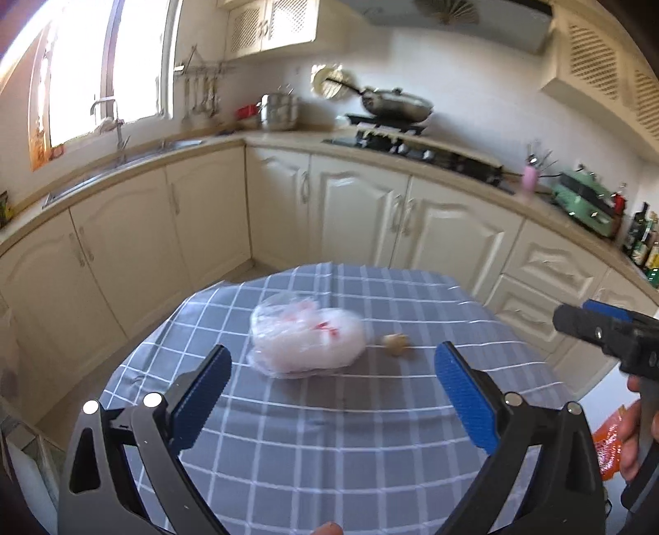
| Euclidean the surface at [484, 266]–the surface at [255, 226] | 1.126 metres |
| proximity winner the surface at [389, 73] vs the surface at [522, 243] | the surface at [522, 243] |
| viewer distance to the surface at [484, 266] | 0.767 metres |
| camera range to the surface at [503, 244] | 0.690 metres |
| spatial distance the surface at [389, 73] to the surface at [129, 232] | 1.470 metres |
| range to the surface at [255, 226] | 1.331 metres |
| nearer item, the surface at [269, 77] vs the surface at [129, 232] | the surface at [129, 232] |
